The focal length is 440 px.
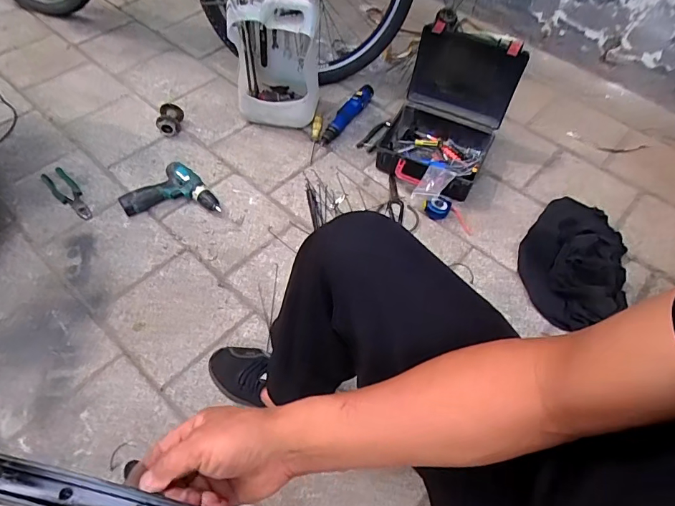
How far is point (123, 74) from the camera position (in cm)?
138.0

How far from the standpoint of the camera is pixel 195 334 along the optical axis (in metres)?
0.949

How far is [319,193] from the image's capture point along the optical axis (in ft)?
3.884

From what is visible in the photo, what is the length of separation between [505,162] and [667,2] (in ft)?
2.231

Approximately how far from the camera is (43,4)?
4.958 ft

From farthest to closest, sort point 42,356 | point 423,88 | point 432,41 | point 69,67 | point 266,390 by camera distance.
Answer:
point 69,67
point 423,88
point 432,41
point 42,356
point 266,390

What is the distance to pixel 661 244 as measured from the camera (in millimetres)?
1124

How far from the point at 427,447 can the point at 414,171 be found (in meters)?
0.874

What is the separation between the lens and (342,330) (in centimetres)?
52.6

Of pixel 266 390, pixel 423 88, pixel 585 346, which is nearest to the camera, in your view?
pixel 585 346

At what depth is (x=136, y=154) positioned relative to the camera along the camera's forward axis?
1208mm

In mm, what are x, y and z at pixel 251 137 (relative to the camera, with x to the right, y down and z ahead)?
(-247, -329, 1269)

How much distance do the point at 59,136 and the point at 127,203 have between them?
0.359 metres

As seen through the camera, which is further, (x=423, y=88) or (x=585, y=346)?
(x=423, y=88)

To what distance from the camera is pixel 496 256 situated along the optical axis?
111.2 cm

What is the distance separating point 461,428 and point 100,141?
122.8cm

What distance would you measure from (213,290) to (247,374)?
264 mm

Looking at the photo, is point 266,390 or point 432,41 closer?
point 266,390

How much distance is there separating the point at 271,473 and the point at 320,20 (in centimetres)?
128.4

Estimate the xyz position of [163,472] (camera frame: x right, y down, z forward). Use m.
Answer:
(-0.148, 0.187, 0.377)

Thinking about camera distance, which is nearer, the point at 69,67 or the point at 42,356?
the point at 42,356

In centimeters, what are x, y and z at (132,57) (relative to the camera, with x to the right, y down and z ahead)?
(-65.5, -62.5, 142.0)

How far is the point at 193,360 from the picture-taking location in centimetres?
91.7
